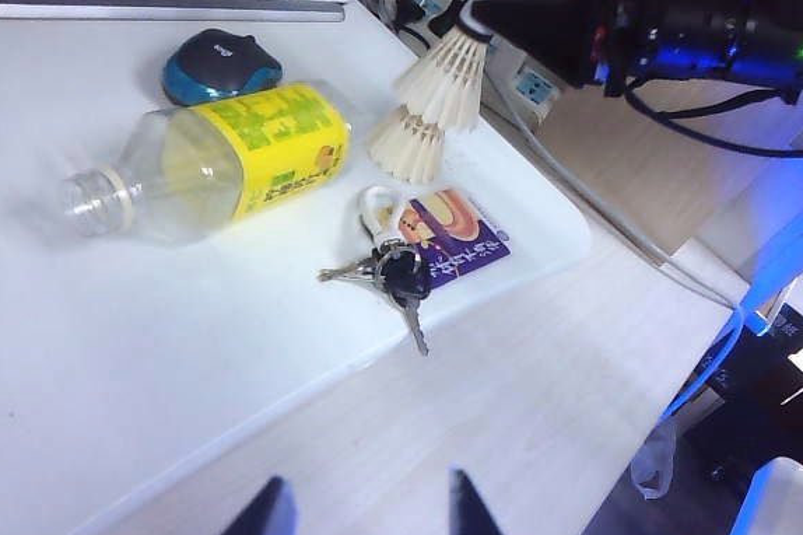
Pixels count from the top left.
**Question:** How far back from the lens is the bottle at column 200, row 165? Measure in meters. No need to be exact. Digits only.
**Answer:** 0.31

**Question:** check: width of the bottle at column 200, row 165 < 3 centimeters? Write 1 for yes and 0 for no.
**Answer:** 0

